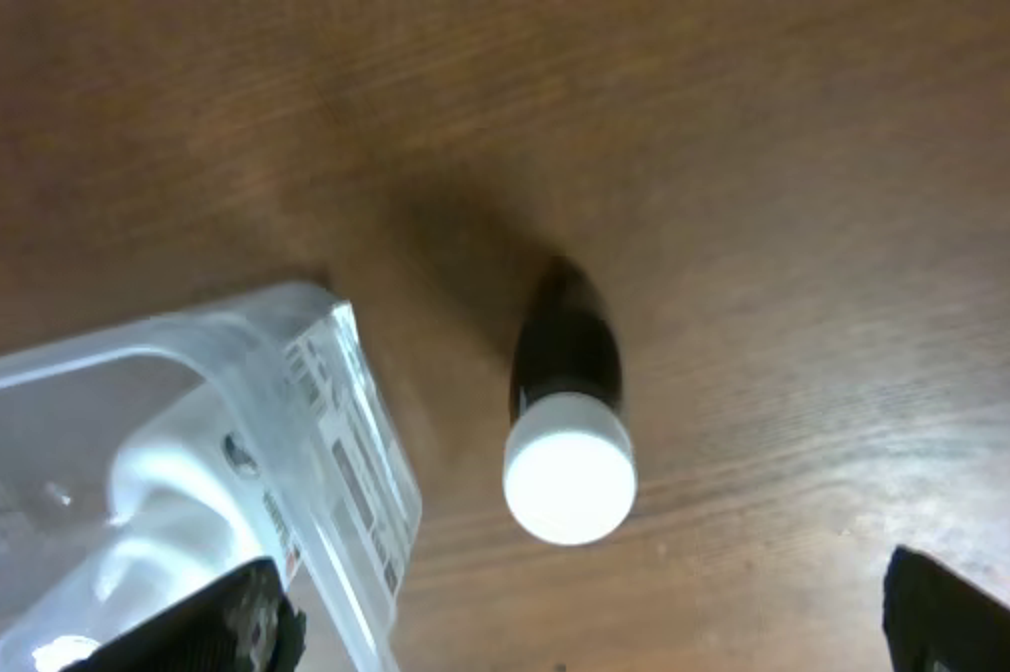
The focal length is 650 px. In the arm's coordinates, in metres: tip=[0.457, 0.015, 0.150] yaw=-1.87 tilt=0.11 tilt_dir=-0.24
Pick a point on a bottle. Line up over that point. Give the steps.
Bottle: pixel (569, 451)
Spot straight below the gripper: (562, 449)
Gap right in the image: about 0.001 m
Gap up in the image: about -0.001 m
Image right, in the arm's axes = (cos(yaw), sin(yaw)) = (cos(-1.87), sin(-1.87)) = (-0.295, -0.956)
Image up, in the arm's axes = (-sin(yaw), cos(yaw)) = (0.956, -0.295)
Move = gap right * image right + gap up * image up = 0.001 * (-0.295, -0.956) + (-0.001) * (0.956, -0.295) = (-0.001, -0.001) m
Goal = tip + move = (0.457, 0.015) + (-0.001, -0.001) = (0.456, 0.014) m
Length of the move = sqrt((-0.001)^2 + (-0.001)^2) = 0.001 m
Lined up before moving (within 0.02 m)? 0.001 < 0.02, so yes
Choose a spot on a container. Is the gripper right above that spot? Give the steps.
Container: pixel (163, 449)
Spot straight below the gripper: (562, 449)
Gap right in the image: about -0.100 m
Gap up in the image: about -0.010 m
Image right, in the arm's axes = (cos(yaw), sin(yaw)) = (cos(-1.87), sin(-1.87)) = (-0.295, -0.956)
Image up, in the arm's axes = (-sin(yaw), cos(yaw)) = (0.956, -0.295)
Move = gap right * image right + gap up * image up = -0.100 * (-0.295, -0.956) + (-0.010) * (0.956, -0.295) = (0.020, 0.099) m
Goal = tip + move = (0.457, 0.015) + (0.020, 0.099) = (0.477, 0.114) m
Length of the move = sqrt(0.020^2 + 0.099^2) = 0.101 m
Lined up (within 0.02 m)? 0.101 >= 0.02, so no
